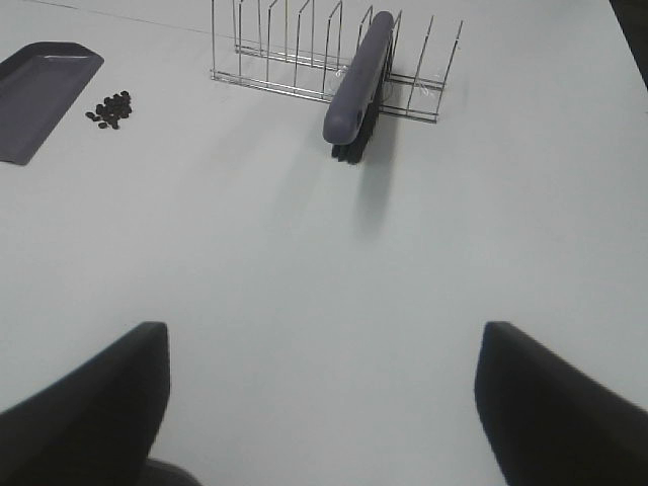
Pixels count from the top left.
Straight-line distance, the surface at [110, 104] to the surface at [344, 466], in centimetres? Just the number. 48.0
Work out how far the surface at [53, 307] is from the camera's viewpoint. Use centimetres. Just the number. 41.4
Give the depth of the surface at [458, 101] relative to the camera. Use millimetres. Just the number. 667
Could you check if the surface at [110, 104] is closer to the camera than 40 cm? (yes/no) No
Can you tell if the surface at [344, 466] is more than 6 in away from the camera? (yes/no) Yes
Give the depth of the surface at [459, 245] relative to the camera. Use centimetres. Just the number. 49.3
